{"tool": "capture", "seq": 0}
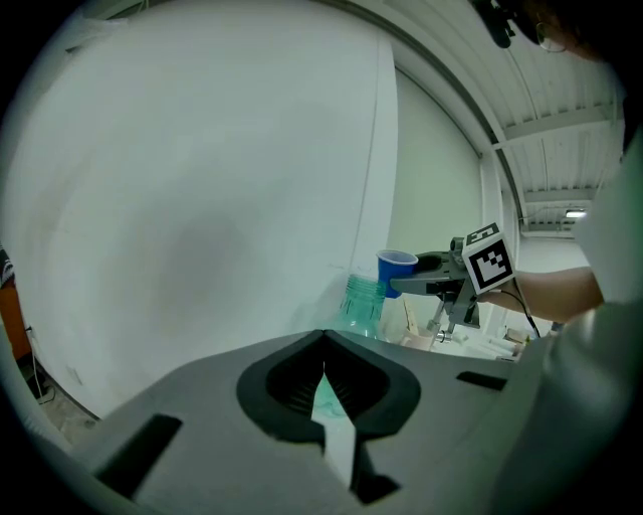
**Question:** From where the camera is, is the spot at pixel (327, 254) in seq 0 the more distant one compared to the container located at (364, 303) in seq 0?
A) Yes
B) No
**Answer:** A

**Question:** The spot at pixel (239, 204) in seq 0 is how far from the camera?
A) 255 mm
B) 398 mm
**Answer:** A

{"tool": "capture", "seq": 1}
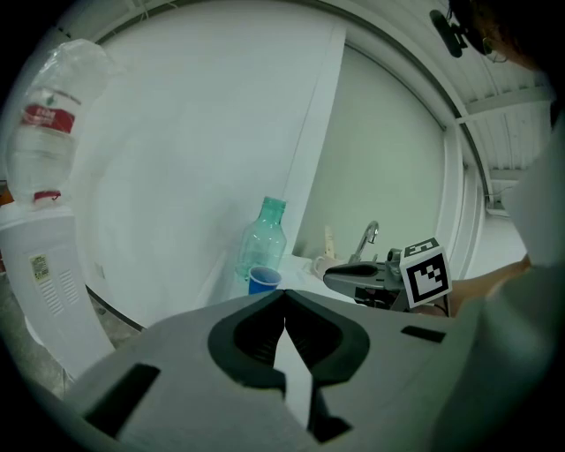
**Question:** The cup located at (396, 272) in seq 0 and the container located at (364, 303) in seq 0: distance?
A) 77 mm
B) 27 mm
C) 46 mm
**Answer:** A

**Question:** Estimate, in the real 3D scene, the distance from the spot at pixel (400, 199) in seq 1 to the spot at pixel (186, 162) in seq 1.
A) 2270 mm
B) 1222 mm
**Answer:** B

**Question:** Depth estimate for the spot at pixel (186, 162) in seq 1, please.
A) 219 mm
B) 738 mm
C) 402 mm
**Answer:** C

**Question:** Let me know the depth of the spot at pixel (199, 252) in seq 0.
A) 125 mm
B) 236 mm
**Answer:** B

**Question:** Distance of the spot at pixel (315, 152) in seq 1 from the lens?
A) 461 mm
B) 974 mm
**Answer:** A

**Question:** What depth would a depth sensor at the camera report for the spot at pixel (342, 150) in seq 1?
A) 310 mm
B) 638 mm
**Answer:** B

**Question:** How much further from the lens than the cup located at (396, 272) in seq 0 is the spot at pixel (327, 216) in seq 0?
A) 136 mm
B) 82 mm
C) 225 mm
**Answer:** B

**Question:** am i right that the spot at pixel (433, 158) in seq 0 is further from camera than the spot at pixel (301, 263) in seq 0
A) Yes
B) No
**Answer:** A

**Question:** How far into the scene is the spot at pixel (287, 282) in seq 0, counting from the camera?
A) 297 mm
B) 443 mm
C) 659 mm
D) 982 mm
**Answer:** A

